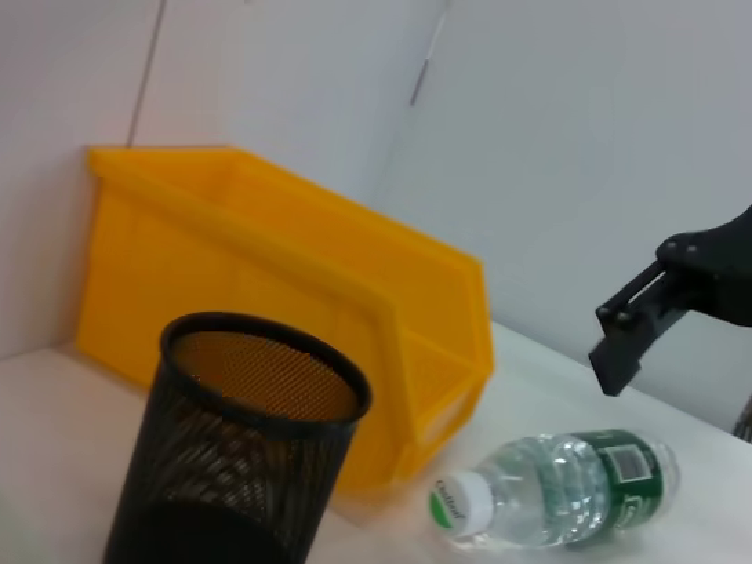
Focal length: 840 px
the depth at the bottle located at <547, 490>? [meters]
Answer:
0.445 meters.
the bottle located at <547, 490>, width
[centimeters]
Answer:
5.8 centimeters.
